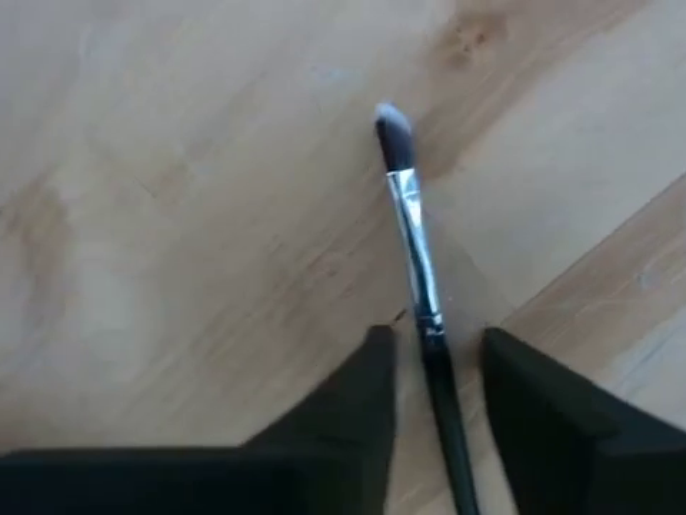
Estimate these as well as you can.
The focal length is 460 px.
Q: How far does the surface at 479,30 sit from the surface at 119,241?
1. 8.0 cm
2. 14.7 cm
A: 1
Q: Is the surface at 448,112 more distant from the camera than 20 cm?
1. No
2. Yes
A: 1
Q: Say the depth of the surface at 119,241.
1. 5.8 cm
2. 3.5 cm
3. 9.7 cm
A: 3
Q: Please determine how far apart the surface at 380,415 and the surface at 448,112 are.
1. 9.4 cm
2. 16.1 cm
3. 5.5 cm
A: 3
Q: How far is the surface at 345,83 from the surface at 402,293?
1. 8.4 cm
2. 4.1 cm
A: 2
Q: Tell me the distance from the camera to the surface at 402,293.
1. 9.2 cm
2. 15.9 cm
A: 1
